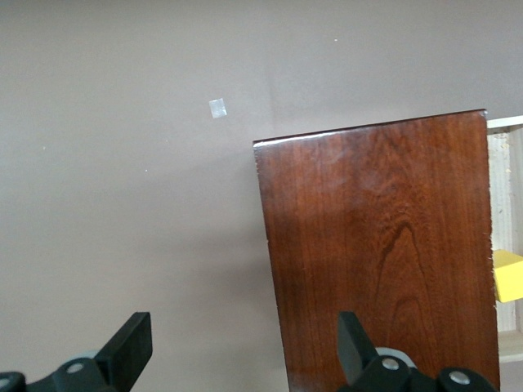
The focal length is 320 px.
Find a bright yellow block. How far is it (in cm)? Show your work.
Pixel: (507, 263)
Opposite edges: (508, 251), (508, 300)
Apparent size = 300 - 251 = 49 px
True size: about 6.5 cm
Distance from the camera = focal length * true size / apparent size = 320 * 6.5 / 49 = 42.4 cm
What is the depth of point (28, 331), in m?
0.60
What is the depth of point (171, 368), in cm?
61.2
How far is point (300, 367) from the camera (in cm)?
38.1
